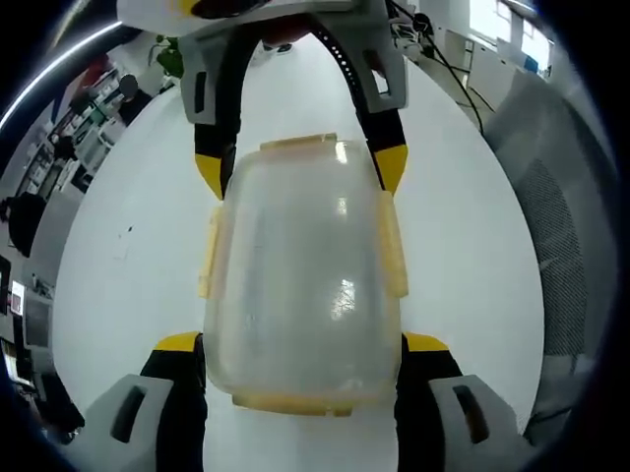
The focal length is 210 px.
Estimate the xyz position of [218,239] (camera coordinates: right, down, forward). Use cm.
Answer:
(-5.7, 0.1, 12.1)

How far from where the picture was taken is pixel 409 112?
0.841 feet

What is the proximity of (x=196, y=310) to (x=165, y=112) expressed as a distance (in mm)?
689

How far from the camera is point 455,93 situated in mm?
1430

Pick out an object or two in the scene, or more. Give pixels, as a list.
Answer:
- container (300,295)

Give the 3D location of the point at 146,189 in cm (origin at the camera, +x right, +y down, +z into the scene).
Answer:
(-30.4, -9.1, 29.3)

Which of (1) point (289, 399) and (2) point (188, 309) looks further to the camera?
(2) point (188, 309)

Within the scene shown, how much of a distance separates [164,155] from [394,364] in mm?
476

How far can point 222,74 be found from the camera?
0.262 feet

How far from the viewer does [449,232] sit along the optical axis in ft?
0.562

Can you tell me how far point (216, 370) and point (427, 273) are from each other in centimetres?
17.5

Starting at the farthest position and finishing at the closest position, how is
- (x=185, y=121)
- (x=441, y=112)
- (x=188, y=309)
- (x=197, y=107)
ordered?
(x=185, y=121) > (x=441, y=112) > (x=188, y=309) > (x=197, y=107)

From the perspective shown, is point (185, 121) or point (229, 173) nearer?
point (229, 173)

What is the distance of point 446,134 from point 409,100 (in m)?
0.100

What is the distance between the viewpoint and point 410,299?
0.153 metres

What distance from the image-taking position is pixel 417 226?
0.591 feet

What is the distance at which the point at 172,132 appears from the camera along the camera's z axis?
0.372 meters

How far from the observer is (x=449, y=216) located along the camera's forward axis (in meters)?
0.178
